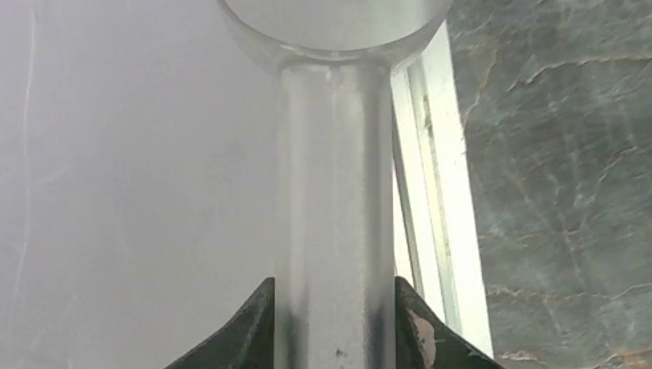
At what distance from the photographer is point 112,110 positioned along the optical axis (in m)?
0.21

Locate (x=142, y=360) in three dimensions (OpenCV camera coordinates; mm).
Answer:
(-69, 66, 215)

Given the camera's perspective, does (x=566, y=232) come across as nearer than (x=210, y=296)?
Yes

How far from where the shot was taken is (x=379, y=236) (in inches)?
4.66

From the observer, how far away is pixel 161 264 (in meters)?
0.22

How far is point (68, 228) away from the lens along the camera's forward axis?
19.6 centimetres

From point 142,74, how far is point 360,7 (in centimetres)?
12.2

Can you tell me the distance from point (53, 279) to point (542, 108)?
0.562 ft

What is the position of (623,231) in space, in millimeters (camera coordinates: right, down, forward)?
(94, 15, 177)

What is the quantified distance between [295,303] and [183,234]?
0.12 metres

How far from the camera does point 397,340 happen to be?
103 millimetres

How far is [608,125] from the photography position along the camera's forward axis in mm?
173

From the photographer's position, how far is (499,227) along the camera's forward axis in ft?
0.68

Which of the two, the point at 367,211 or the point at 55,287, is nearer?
the point at 367,211

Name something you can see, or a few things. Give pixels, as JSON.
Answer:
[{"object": "clear plastic scoop", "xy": [335, 137]}]

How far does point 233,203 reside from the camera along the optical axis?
0.24 metres

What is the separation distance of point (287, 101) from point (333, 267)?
0.118 ft

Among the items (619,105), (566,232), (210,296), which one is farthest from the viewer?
(210,296)
